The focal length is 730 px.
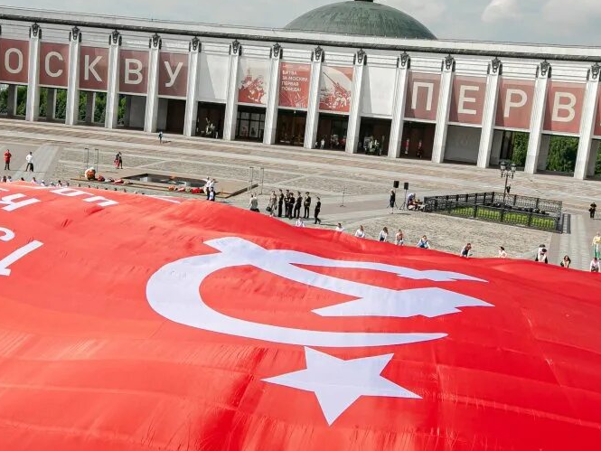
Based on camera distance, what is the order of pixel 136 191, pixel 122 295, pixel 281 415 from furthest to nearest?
pixel 136 191
pixel 122 295
pixel 281 415

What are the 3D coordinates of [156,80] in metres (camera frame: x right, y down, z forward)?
(-14.83, -14.78, 73.05)

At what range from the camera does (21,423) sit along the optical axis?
1017 centimetres

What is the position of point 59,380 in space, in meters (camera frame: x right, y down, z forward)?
(-3.71, 2.37, 10.92)

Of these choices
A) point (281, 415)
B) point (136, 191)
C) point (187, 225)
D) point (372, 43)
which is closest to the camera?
point (281, 415)

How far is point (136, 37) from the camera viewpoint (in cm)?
7286

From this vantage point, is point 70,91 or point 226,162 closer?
point 226,162

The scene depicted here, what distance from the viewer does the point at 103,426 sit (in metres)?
9.99

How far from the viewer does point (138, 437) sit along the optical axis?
32.2 ft

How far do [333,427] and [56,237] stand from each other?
7997 millimetres

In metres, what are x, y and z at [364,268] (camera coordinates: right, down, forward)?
(1.25, 0.88, 15.45)

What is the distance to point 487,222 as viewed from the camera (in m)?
39.5

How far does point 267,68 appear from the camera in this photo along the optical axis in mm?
72700

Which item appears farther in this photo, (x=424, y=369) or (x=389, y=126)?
(x=389, y=126)

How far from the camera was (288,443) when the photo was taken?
9785 millimetres

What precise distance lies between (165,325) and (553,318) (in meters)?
6.79

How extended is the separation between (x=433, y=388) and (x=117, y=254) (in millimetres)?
7034

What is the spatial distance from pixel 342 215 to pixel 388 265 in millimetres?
21854

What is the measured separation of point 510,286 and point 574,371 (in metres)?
4.17

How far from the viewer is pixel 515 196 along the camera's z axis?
4835 cm

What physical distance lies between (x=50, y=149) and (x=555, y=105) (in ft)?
139

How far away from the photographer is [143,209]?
56.3 ft

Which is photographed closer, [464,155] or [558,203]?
[558,203]
